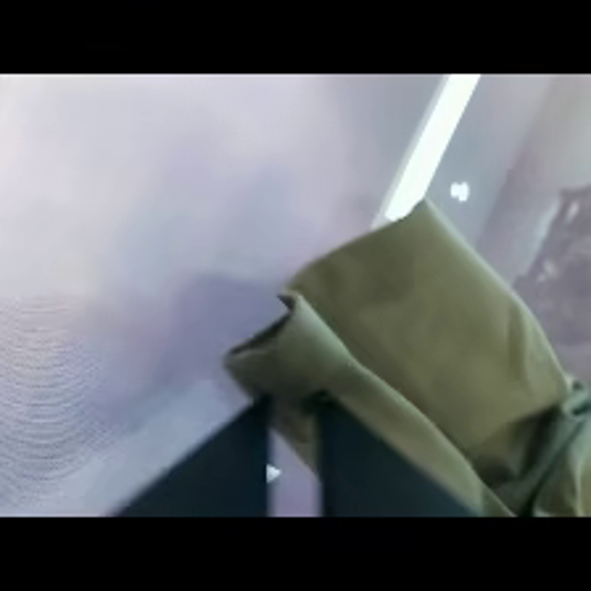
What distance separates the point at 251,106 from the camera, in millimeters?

Roughly 173 mm.

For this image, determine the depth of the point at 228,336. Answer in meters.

Roughly 0.180 m.

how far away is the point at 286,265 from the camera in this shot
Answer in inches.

Roughly 7.4 in.

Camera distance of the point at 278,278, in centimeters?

Roughly 18.8 cm.

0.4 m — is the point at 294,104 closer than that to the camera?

Yes.

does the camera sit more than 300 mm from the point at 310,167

No.

